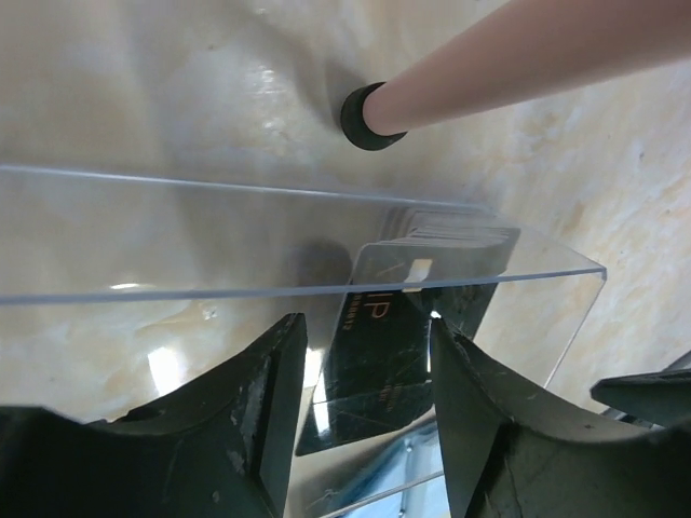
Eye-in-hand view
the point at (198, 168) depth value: 0.141 metres
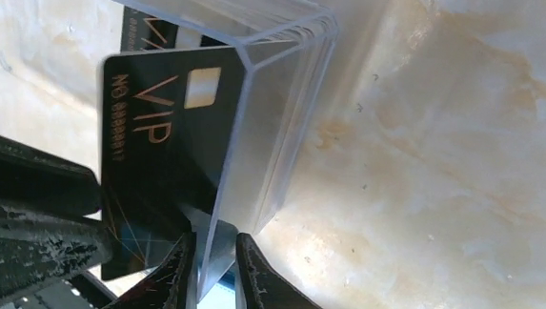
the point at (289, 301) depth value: 0.085 metres
